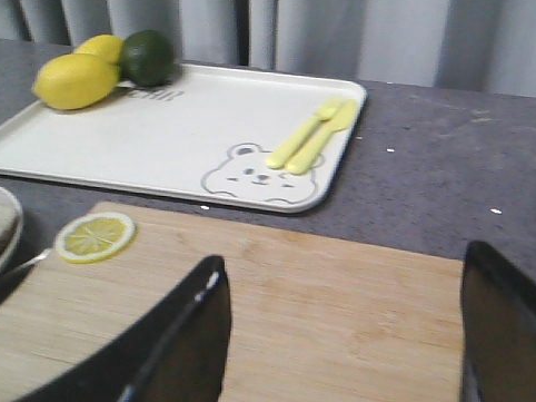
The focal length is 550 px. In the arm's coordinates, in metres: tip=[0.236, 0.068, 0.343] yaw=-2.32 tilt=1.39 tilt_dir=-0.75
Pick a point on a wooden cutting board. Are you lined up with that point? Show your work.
Wooden cutting board: pixel (346, 331)
Going straight down, the gripper lands: below the picture
Offset right in the picture ≈ -0.006 m
Offset up in the picture ≈ 0.171 m
Picture right, in the arm's axes = (cos(yaw), sin(yaw)) = (cos(-2.32), sin(-2.32)) = (-0.681, -0.732)
Picture up, in the arm's axes = (-sin(yaw), cos(yaw)) = (0.732, -0.681)
Move = offset right · picture right + offset up · picture up = -0.006 · (-0.681, -0.732) + 0.171 · (0.732, -0.681) = (0.129, -0.112) m
Target = tip + move = (0.236, 0.068) + (0.129, -0.112) = (0.365, -0.044) m
Distance to move = √(0.129² + (-0.112)²) = 0.171 m
Lined up (within 0.02 m)? 0.171 ≥ 0.02, so no
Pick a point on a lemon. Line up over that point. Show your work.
Lemon: pixel (93, 236)
Going straight down, the gripper lands: below the picture
Offset right in the picture ≈ -0.207 m
Offset up in the picture ≈ 0.256 m
Picture right, in the arm's axes = (cos(yaw), sin(yaw)) = (cos(-2.32), sin(-2.32)) = (-0.681, -0.732)
Picture up, in the arm's axes = (-sin(yaw), cos(yaw)) = (0.732, -0.681)
Move = offset right · picture right + offset up · picture up = -0.207 · (-0.681, -0.732) + 0.256 · (0.732, -0.681) = (0.328, -0.023) m
Target = tip + move = (0.236, 0.068) + (0.328, -0.023) = (0.564, 0.045) m
Distance to move = √(0.328² + (-0.023)²) = 0.329 m
Already lined up (within 0.02 m)? 0.329 ≥ 0.02, so no
